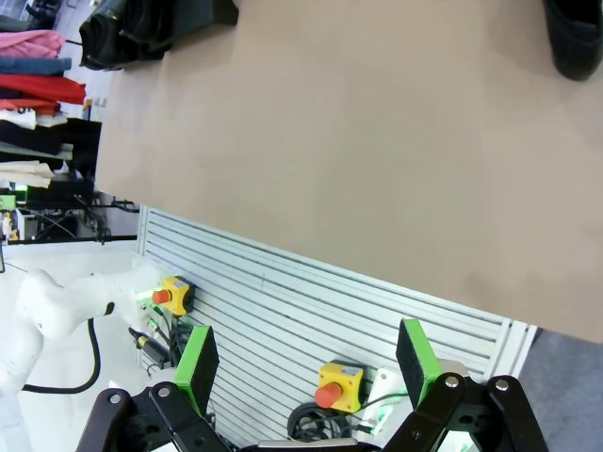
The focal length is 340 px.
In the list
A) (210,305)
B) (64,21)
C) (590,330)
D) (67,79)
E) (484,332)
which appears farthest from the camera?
(64,21)

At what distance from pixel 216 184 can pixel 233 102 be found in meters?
0.150

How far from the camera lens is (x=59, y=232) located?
2937mm

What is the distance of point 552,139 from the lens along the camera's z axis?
307 millimetres

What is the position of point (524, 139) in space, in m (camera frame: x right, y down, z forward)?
(0.257, -0.107, 0.326)

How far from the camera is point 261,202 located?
53.9 cm

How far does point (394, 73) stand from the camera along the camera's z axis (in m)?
0.409

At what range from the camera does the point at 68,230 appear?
9.948ft

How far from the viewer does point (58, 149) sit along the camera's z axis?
1.544 metres

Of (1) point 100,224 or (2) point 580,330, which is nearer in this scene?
(2) point 580,330

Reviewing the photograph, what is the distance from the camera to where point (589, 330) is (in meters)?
0.286

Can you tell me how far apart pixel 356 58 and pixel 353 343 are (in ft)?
1.586

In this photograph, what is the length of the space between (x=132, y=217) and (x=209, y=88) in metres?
2.146

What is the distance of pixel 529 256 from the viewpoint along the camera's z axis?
13.07 inches

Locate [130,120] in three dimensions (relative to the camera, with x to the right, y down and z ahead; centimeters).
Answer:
(-43.8, -28.9, 77.0)

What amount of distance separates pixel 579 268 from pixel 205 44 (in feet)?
2.408

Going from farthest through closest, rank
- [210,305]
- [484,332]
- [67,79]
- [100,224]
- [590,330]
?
1. [100,224]
2. [67,79]
3. [210,305]
4. [484,332]
5. [590,330]

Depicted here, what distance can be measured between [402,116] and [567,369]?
1.225 metres

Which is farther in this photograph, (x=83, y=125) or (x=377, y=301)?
(x=83, y=125)

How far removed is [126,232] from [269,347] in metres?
2.212

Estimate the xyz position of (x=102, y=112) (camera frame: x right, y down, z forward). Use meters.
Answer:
(-1.873, -1.132, 2.701)

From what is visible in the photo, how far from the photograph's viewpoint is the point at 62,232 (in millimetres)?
2939

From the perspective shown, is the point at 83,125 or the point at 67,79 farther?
the point at 83,125
